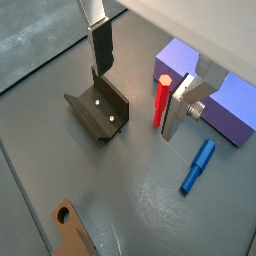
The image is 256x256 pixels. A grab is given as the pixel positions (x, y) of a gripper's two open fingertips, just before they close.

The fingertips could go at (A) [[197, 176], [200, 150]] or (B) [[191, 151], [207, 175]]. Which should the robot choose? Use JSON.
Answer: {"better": "B", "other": "too_narrow"}

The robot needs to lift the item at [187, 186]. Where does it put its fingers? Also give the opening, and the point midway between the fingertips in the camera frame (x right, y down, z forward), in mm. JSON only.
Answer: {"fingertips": [[186, 157], [207, 177]], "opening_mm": 45, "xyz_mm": [140, 58, 304]}

